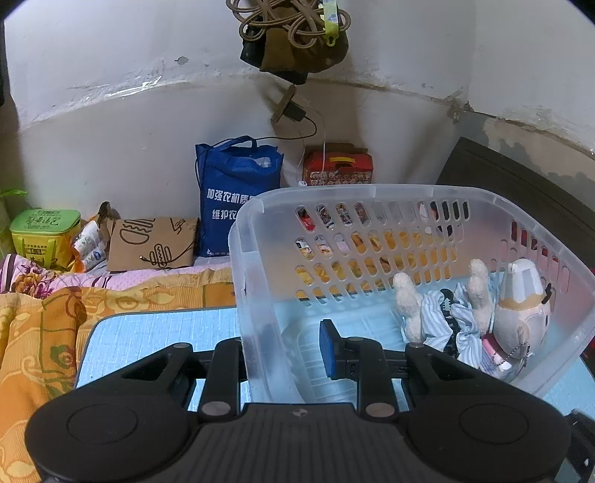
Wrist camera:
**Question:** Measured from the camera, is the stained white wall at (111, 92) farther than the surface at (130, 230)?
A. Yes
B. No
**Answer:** B

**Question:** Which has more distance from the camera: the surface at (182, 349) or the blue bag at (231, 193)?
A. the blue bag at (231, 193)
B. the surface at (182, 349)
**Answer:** A

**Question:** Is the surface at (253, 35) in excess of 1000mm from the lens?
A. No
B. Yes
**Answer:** A

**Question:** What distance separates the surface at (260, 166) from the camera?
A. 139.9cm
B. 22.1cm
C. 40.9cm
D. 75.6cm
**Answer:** D

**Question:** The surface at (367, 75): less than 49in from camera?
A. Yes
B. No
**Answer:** A

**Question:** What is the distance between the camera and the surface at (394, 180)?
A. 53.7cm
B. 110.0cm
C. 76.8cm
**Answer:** B

